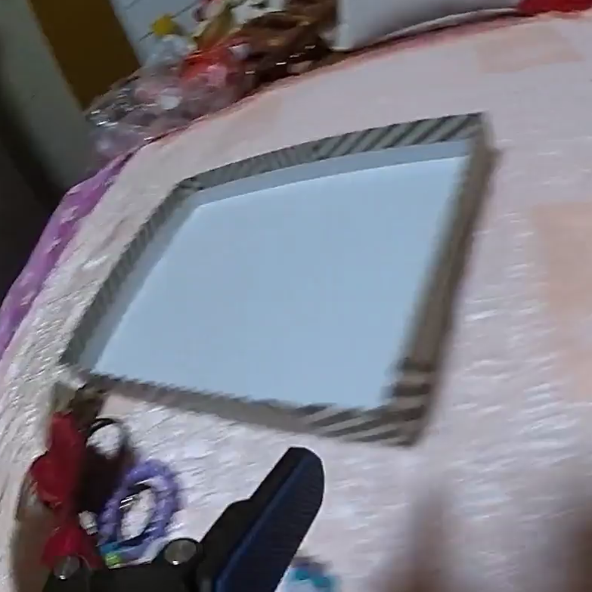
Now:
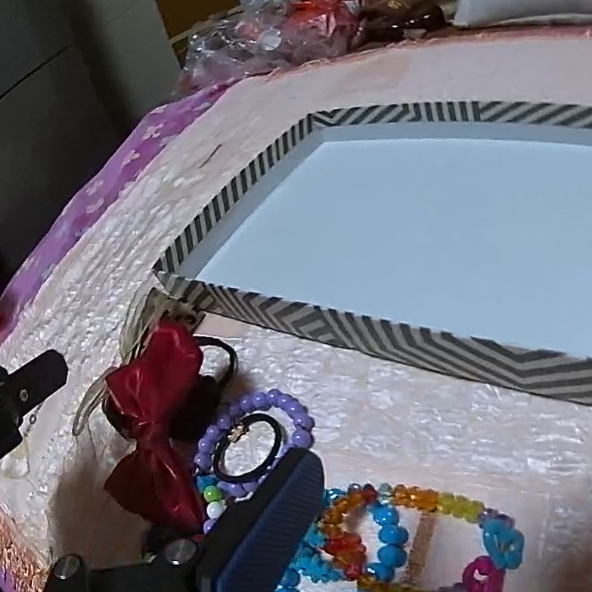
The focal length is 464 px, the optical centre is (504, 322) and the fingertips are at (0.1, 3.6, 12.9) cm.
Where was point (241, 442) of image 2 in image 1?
[133, 510]
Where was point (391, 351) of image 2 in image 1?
[228, 413]
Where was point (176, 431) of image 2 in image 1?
[90, 506]
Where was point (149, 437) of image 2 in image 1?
[64, 515]
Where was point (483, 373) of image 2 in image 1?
[291, 427]
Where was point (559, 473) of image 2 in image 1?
[362, 518]
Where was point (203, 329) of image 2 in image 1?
[104, 409]
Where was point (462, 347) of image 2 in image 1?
[259, 408]
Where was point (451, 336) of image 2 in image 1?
[247, 400]
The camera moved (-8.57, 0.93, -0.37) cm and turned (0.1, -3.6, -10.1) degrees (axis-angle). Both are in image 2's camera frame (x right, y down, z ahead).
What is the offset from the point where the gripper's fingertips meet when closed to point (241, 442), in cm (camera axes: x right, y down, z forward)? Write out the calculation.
In image 1: (133, 510)
Lens distortion: too large to triangulate
Depth ≈ 21.3 cm
Right of the camera ≈ -14.1 cm
Down from the camera ≈ 6.4 cm
Offset = (right, down, depth) − fingertips = (-14.1, 6.4, 21.3) − (0.1, 3.6, 12.9) = (-14.2, 2.8, 8.4) cm
Between the fingers? no
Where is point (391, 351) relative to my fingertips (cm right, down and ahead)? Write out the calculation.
In image 1: (228, 413)
Lens distortion: too large to triangulate
Depth ≈ 22.0 cm
Right of the camera = (x − centre x) × depth / focal length = (391 − 504) × 22.0 / 464 = -5.4 cm
Down from the camera = (y − centre y) × depth / focal length = (351 − 322) × 22.0 / 464 = 1.4 cm
Offset = (right, down, depth) − fingertips = (-5.4, 1.4, 22.0) − (0.1, 3.6, 12.9) = (-5.5, -2.2, 9.1) cm
Between the fingers? no
